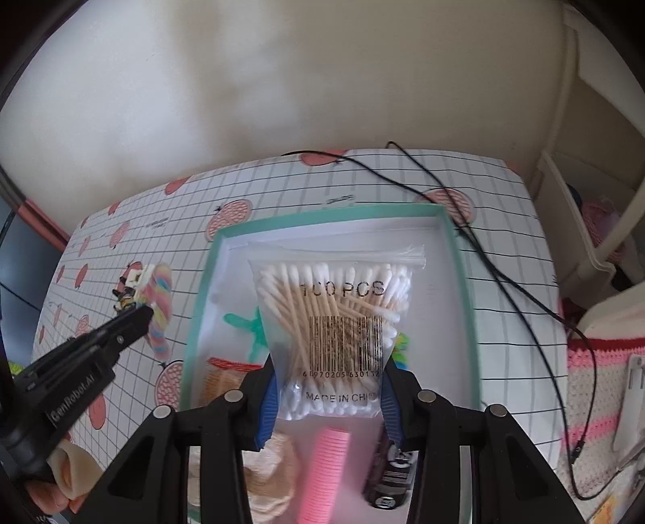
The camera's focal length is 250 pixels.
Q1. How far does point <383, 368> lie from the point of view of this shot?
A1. Roughly 10.3 cm

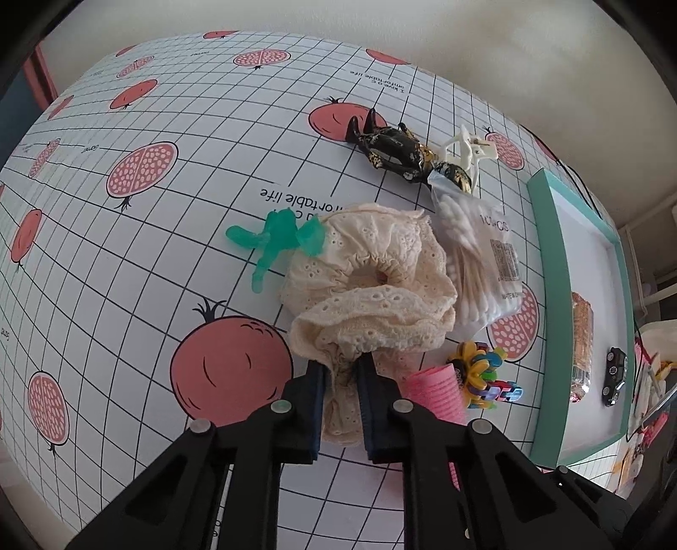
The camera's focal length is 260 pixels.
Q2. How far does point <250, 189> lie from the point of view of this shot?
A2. Roughly 15.4 cm

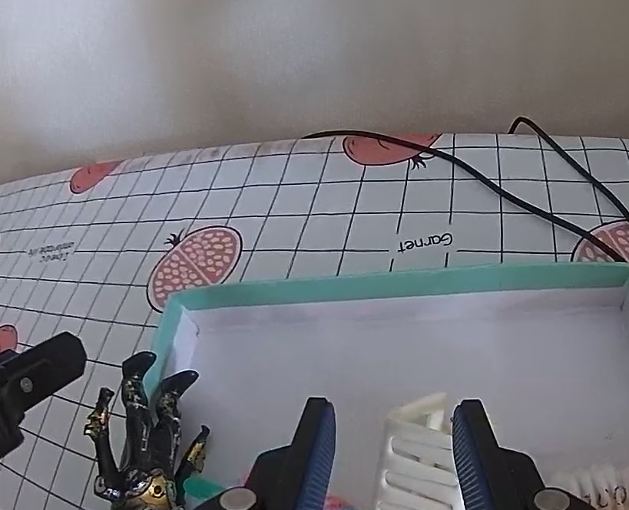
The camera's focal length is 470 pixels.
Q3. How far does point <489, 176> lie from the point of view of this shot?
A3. Roughly 26.9 cm

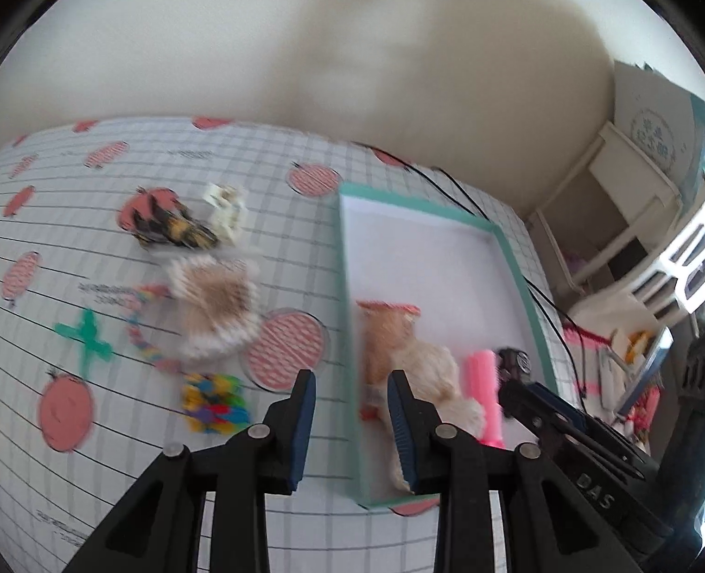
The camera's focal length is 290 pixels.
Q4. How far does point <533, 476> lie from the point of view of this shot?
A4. Roughly 4.9 cm

